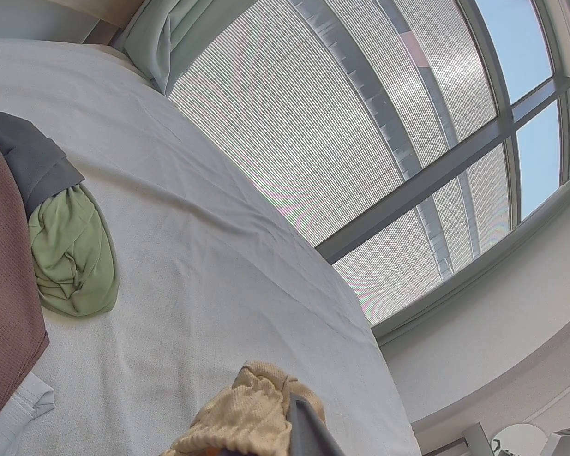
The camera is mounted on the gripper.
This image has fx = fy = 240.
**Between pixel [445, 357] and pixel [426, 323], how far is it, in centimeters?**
34.1

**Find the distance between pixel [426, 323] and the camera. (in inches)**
70.1

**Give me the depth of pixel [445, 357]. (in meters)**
1.508

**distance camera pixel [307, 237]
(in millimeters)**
1522

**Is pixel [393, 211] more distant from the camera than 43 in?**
yep

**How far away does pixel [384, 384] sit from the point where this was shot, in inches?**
32.8

